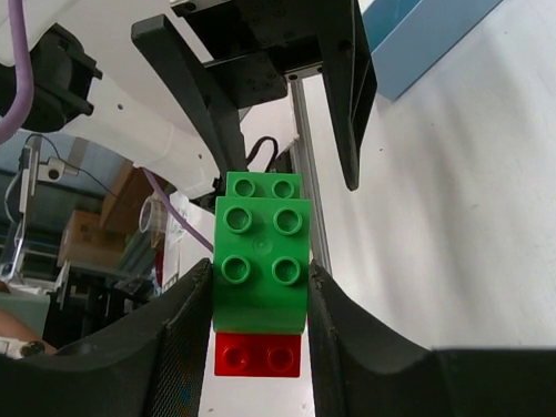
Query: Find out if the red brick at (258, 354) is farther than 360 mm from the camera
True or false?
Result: False
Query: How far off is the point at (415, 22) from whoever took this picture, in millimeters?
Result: 442 mm
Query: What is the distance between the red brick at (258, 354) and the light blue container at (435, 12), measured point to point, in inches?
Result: 16.1 in
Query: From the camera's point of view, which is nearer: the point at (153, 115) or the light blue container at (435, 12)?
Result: The light blue container at (435, 12)
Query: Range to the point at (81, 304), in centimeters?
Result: 228.4 cm
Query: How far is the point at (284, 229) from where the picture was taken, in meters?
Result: 0.149 m
